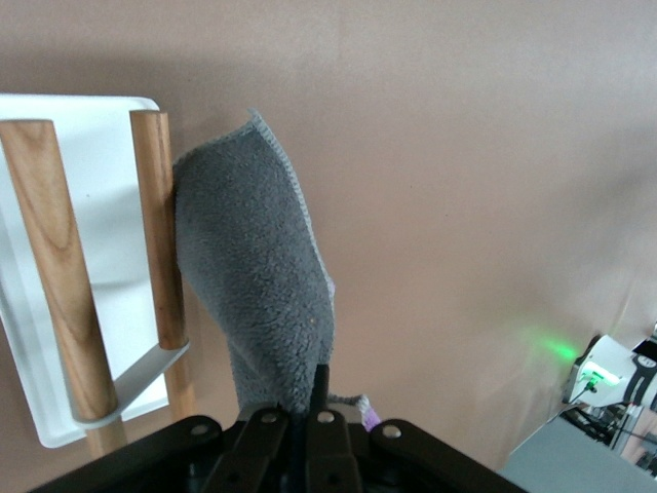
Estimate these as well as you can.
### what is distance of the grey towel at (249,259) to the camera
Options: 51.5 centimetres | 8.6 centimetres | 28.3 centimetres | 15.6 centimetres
15.6 centimetres

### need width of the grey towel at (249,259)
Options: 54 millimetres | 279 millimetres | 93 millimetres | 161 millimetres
54 millimetres

